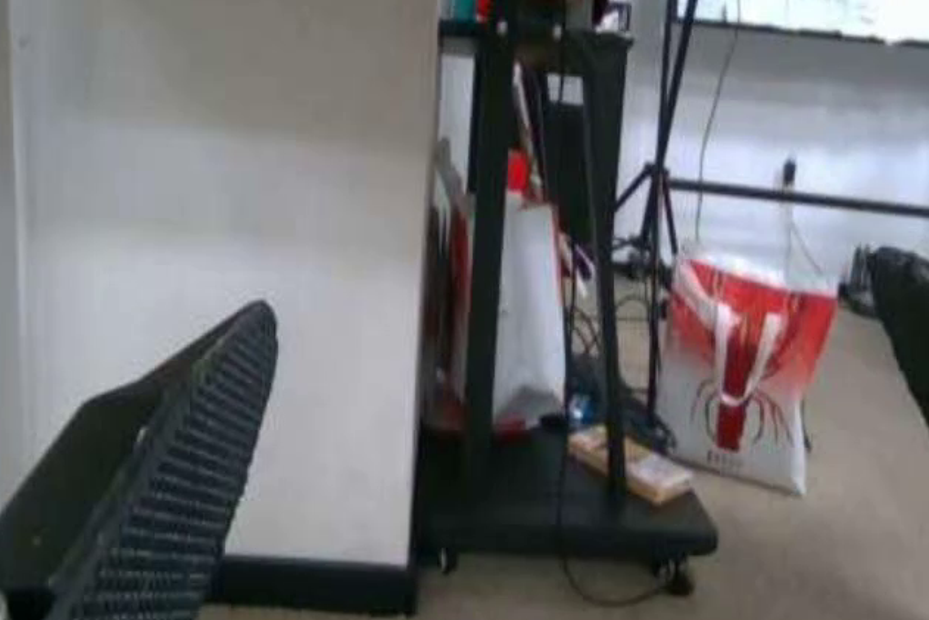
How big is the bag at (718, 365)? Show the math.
Actual span ~ 26.2 cm
Edge pixels: (663, 356), (810, 381)
Apparent span = sqrt((810 - 663)**2 + (381 - 356)**2) = 149 px
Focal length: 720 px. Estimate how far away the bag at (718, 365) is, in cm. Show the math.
Depth = focal length * actual span / apparent span = 720 * 26.2 / 149 = 126.6 cm
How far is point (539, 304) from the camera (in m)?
1.09
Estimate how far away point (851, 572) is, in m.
1.10
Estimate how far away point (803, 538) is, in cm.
117.4
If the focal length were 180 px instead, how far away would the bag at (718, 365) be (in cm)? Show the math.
Depth = focal length * actual span / apparent span = 180 * 26.2 / 149 = 31.7 cm
